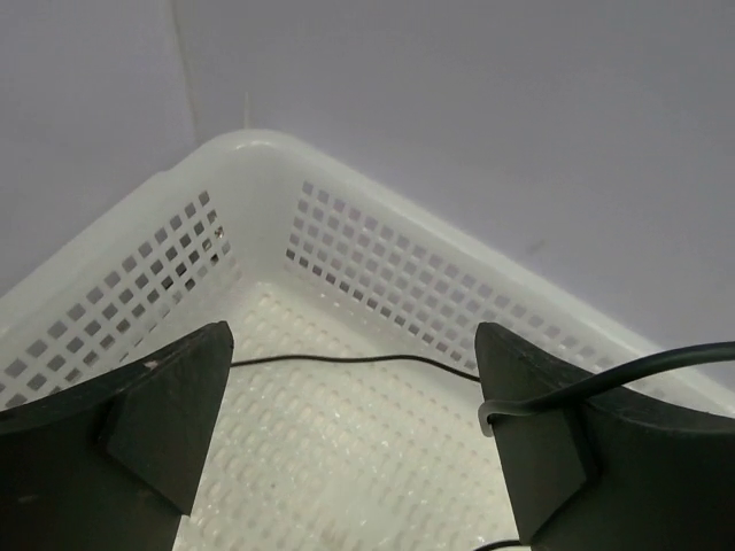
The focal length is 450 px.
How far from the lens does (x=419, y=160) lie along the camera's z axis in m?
0.217

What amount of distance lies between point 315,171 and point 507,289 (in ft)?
0.391

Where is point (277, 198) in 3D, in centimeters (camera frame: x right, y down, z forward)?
(-5.4, -4.9, 26.2)

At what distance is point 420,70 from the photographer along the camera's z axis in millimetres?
182

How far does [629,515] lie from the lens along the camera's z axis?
2.61 inches

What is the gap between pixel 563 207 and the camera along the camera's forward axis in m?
0.195

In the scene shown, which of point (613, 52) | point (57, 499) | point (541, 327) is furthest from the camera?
point (541, 327)

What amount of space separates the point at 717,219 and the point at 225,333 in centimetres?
18.2

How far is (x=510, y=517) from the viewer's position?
10.53 inches

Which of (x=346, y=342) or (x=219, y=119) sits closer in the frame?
(x=219, y=119)

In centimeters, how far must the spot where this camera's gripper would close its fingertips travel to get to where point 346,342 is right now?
15.5

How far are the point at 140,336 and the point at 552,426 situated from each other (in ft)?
0.728

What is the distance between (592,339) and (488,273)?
62 millimetres

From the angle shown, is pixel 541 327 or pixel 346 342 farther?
pixel 346 342

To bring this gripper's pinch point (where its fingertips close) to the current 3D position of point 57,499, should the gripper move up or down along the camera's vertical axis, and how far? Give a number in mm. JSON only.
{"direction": "down", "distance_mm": 18}

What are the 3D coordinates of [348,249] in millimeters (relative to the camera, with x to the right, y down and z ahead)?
(-13, -19, 267)

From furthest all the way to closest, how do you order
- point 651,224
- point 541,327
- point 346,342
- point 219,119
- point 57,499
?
point 346,342, point 219,119, point 541,327, point 651,224, point 57,499

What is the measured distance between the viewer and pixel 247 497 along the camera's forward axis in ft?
0.813

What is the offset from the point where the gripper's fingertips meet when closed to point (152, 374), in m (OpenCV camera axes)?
(-0.043, 0.004, -0.050)

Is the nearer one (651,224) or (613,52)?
(613,52)

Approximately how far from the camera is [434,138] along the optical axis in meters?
0.204

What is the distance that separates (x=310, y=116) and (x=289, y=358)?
14.8 centimetres

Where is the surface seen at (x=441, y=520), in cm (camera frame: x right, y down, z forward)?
(4.1, 13.9, 26.0)

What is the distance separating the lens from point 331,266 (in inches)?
11.17

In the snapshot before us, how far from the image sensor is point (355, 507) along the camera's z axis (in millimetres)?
255

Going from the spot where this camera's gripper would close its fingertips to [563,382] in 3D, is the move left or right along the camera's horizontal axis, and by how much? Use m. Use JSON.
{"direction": "right", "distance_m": 0.045}

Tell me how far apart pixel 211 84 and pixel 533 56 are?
17.9 centimetres
